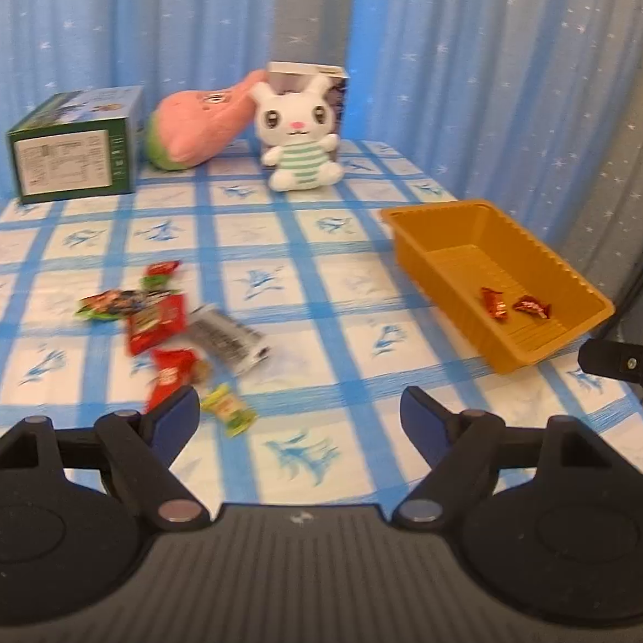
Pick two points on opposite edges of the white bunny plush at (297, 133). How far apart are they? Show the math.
Real size ≈ 11.4 cm
Edges: (260, 139), (332, 128)
Size in the image = √((332 − 260)² + (139 − 128)²) = 73 px
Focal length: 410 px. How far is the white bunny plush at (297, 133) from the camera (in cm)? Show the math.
Depth = focal length × real size / size in the image = 410 × 11.4 / 73 = 64.0 cm
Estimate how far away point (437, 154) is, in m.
0.937
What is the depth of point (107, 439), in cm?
8.1
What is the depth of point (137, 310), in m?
0.396
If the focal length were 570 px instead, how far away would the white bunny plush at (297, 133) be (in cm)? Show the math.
Depth = focal length × real size / size in the image = 570 × 11.4 / 73 = 89.0 cm
